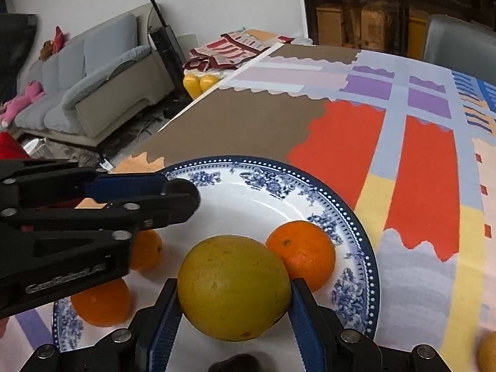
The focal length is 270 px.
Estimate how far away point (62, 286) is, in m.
0.080
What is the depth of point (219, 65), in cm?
106.7
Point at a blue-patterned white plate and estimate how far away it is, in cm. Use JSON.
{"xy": [249, 196], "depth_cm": 19.9}
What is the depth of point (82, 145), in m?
1.725
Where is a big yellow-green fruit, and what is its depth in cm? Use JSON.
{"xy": [234, 290], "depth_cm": 9.4}
